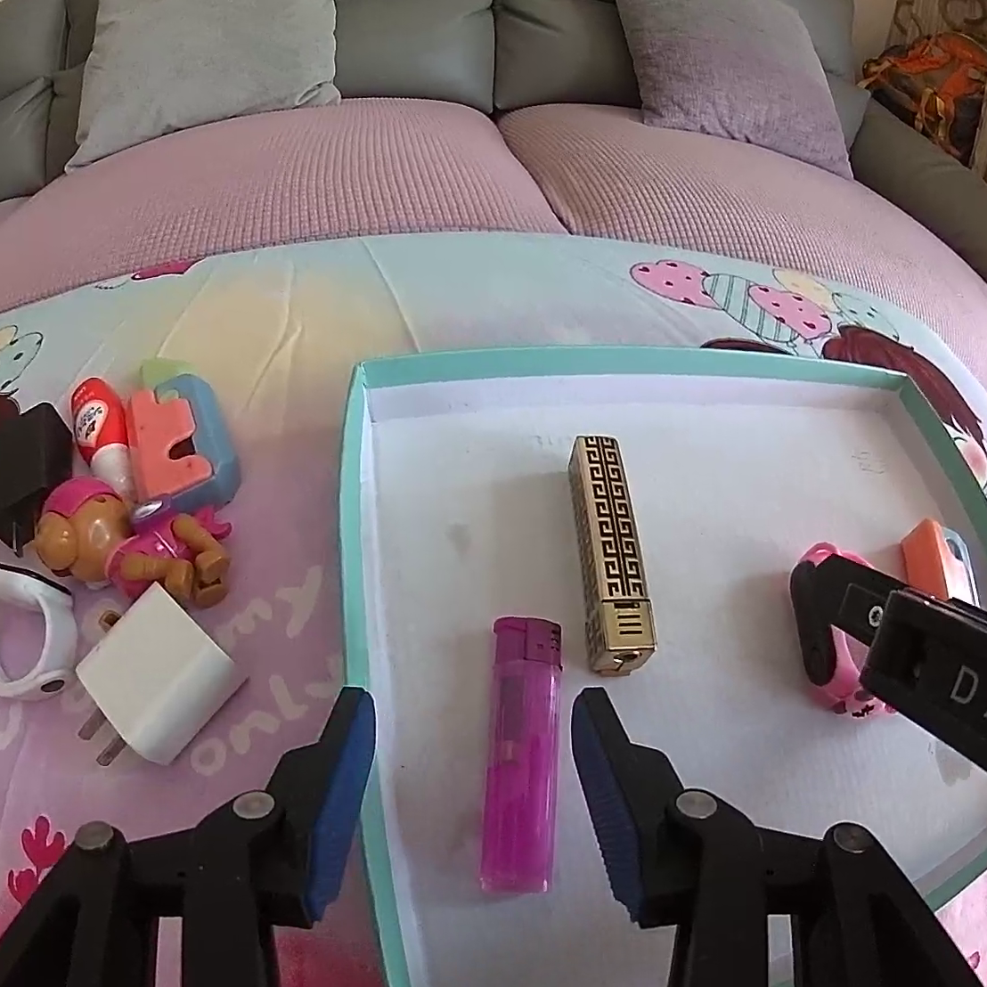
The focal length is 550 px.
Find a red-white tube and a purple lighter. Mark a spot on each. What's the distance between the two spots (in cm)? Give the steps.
Red-white tube: at (97, 414), depth ≈ 19.5 cm
Purple lighter: at (523, 768), depth ≈ 14.3 cm
Gap across the image ≈ 21.6 cm
Depth gap = 19.5 − 14.3 = 5.2 cm
Total distance = √(gap across the image² + depth gap²) = √(21.6² + 5.2²) = 22.2 cm
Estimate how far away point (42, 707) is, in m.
0.150
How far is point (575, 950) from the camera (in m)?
0.125
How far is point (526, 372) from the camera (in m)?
0.206
